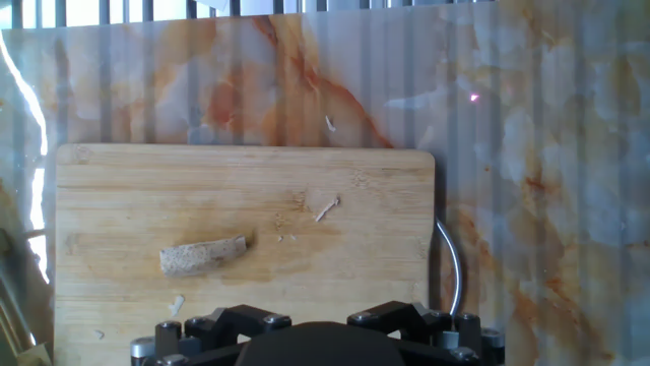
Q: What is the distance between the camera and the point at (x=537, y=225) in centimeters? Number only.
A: 43.0
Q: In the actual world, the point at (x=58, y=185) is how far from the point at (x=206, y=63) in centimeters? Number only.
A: 17.0
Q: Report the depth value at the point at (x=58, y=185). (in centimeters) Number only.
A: 40.6
